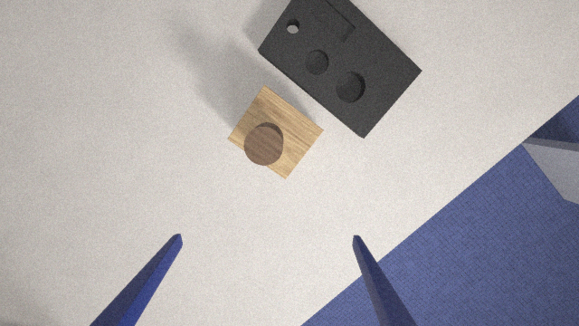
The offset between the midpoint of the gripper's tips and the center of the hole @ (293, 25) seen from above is 14 cm.
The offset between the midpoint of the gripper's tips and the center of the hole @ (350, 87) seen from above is 12 cm.
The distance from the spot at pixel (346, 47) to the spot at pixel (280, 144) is 13 cm.
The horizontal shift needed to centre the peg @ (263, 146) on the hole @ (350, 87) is 10 cm.
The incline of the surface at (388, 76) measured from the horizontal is 0°.
